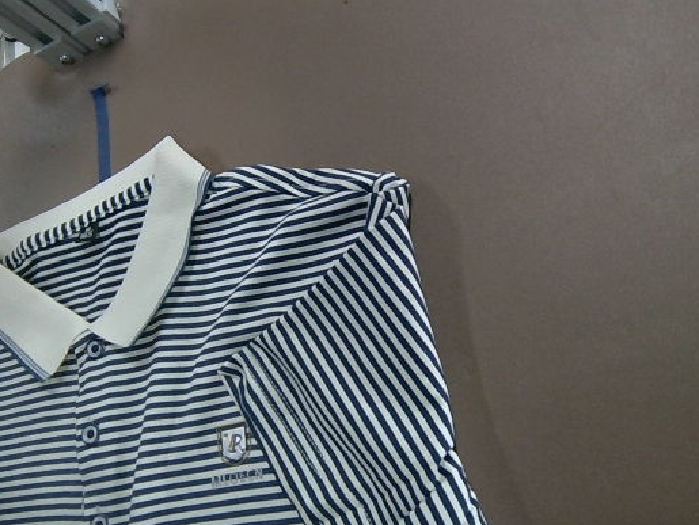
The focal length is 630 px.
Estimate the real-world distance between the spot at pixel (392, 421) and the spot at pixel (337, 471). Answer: 39mm.
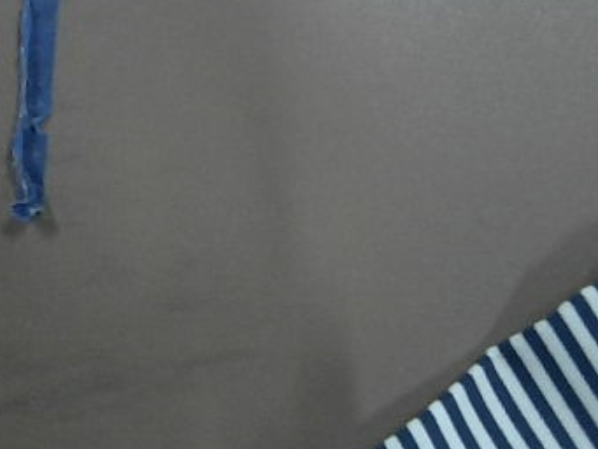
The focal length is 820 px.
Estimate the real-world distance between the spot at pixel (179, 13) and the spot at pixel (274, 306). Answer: 73mm.
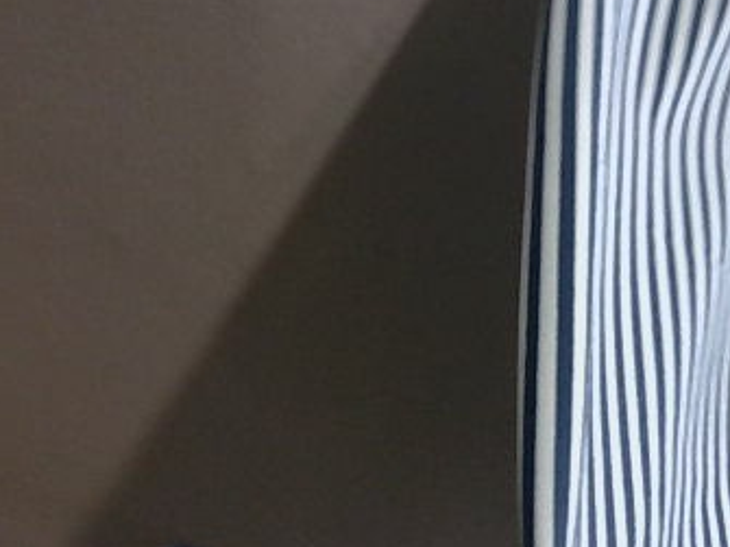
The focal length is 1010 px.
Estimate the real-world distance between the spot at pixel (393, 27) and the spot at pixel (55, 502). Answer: 148mm.
